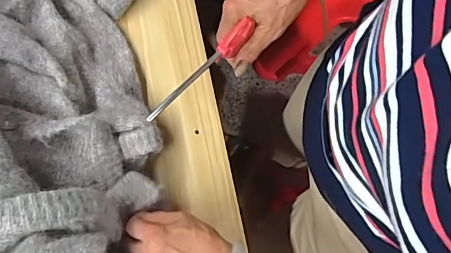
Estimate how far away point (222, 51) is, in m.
0.402
